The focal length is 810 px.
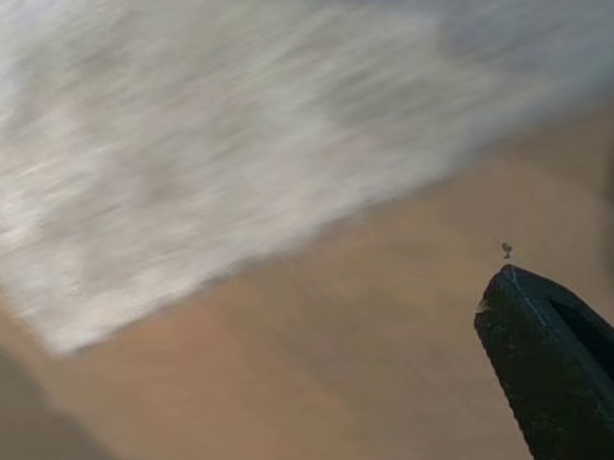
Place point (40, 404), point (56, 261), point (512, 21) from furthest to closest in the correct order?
point (40, 404) > point (56, 261) > point (512, 21)

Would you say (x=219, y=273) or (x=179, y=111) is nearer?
(x=179, y=111)

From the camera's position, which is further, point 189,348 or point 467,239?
point 189,348

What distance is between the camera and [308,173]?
0.22 meters

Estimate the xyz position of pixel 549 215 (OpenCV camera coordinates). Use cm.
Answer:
(5.3, -0.2, 20.0)

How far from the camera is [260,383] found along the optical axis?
0.28 meters

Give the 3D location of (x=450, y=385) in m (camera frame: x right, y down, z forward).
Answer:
(0.040, 0.046, 0.246)

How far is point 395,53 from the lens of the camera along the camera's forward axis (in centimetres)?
18.5

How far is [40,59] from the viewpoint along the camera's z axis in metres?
0.22

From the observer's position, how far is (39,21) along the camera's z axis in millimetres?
216

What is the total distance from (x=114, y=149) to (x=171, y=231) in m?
0.03

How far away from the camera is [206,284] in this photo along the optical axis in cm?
26.2

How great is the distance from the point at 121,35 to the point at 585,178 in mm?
114

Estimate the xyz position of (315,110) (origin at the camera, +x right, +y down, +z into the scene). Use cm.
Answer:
(0.1, -2.8, 20.2)

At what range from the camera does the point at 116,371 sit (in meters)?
0.32

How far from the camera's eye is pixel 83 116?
9.11 inches

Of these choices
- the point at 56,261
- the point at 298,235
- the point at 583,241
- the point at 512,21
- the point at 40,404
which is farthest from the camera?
the point at 40,404

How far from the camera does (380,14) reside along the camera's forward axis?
0.18 meters

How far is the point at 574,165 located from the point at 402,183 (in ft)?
0.12

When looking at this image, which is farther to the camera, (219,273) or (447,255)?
(219,273)

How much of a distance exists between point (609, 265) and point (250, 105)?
91mm

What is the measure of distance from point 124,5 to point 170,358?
0.14 m

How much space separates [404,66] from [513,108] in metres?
0.02
